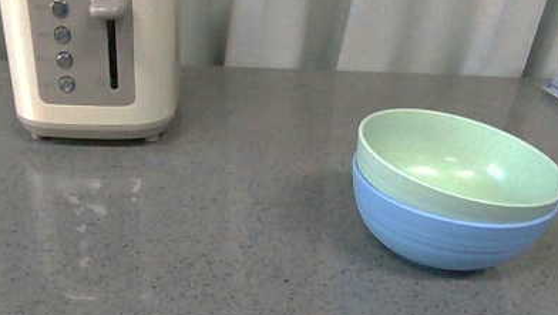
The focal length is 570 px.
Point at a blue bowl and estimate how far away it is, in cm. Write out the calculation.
Location: (433, 240)
Opposite edges: (358, 206), (532, 242)
Span in pixels = √((532 - 358)² + (242 - 206)²) = 178 px
Real span ≈ 10.9 cm
Depth = focal length × real span / span in pixels = 570 × 10.9 / 178 = 34.9 cm
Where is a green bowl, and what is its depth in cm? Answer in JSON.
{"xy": [446, 164], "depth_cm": 44.2}
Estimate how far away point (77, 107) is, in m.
0.507
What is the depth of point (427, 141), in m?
0.440
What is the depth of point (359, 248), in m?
0.407
